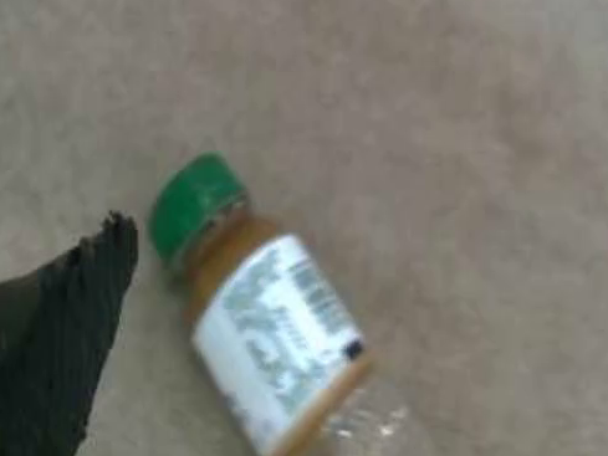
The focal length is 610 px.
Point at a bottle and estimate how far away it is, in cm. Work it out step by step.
Location: (286, 353)
Edge pixels: (255, 448), (375, 376)
Span in pixels = √((375 − 255)² + (448 − 376)²) = 140 px
Physical span ≈ 5.0 cm
Distance = focal length × physical span ÷ span in pixels = 610 × 5.0 ÷ 140 = 21.8 cm
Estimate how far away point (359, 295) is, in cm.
28.6
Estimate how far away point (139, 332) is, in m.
0.25
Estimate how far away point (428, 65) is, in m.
0.35
